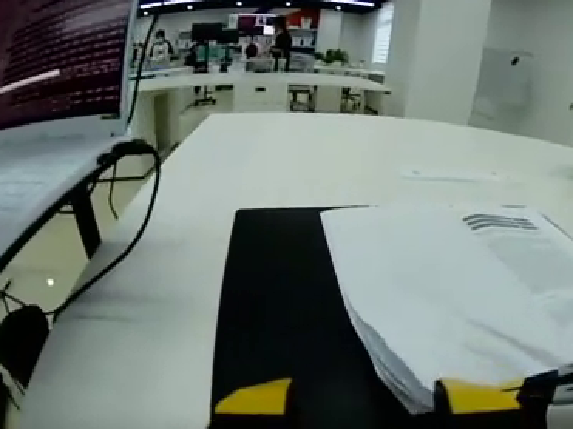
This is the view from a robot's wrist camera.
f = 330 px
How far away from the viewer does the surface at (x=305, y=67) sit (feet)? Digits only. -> 14
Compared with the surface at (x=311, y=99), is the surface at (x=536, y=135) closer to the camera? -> Yes
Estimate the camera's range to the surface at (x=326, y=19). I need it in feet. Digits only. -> 20
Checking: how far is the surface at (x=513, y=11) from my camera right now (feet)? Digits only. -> 8
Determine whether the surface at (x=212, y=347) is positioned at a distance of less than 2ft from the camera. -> Yes
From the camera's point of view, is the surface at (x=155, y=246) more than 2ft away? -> No
